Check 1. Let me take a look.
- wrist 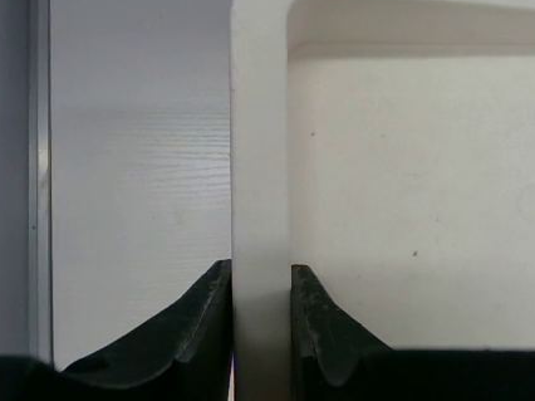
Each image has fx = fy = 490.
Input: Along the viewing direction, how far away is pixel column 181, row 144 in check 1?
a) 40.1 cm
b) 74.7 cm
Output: a)
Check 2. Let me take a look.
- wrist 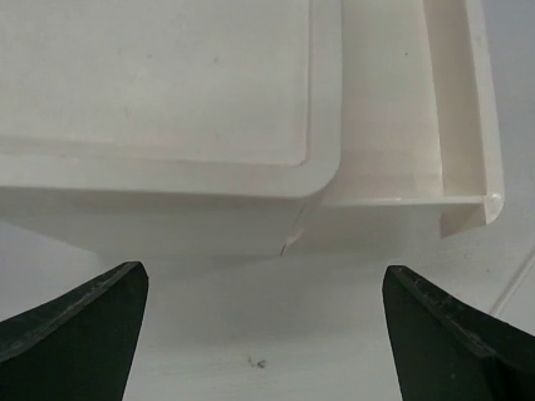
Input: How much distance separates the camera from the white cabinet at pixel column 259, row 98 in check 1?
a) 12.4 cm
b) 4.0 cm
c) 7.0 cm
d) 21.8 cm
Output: a)
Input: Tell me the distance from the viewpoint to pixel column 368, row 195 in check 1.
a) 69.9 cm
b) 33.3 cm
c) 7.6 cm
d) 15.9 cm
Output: d)
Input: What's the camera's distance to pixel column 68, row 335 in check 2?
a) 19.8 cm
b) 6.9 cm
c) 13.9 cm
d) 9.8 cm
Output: d)
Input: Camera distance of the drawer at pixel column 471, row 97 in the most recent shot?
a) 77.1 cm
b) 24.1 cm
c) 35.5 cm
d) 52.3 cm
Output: c)
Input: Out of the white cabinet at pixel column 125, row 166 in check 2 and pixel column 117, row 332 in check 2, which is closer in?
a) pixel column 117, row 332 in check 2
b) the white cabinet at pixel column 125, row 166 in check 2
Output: a)
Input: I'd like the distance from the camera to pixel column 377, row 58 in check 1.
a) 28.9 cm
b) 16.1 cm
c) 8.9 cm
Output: b)
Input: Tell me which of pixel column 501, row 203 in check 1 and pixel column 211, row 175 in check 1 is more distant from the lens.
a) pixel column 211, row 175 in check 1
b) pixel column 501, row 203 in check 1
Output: a)
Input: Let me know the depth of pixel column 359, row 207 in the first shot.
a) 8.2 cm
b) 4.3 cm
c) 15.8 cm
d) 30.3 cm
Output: c)
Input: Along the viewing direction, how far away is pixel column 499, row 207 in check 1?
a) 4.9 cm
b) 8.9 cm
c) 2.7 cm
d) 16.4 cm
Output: d)
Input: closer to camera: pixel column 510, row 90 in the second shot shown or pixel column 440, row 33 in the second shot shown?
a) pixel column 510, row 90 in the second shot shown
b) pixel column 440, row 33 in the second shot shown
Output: b)
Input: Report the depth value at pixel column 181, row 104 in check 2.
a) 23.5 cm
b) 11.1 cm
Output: a)
